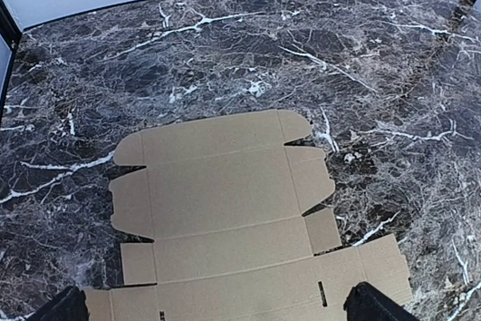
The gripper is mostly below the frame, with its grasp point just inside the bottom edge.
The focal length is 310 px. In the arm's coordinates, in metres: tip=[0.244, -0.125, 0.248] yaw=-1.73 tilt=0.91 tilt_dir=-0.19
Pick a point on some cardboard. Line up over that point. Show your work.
Cardboard: at (231, 282)
Where the gripper would land: (214, 301)
Offset right in the image ≈ 0.019 m
Offset up in the image ≈ 0.021 m
Image right, in the arm's axes = (cos(yaw), sin(yaw)) = (cos(-1.73), sin(-1.73)) = (-0.159, -0.987)
Image up, in the arm's axes = (-sin(yaw), cos(yaw)) = (0.987, -0.159)
Move = offset right * image right + offset up * image up = 0.019 * (-0.159, -0.987) + 0.021 * (0.987, -0.159) = (0.018, -0.022) m
Target = tip + move = (0.244, -0.125) + (0.018, -0.022) = (0.262, -0.147) m
Length of the move = sqrt(0.018^2 + (-0.022)^2) = 0.028 m
Lined up before moving (within 0.02 m)? 0.028 >= 0.02, so no
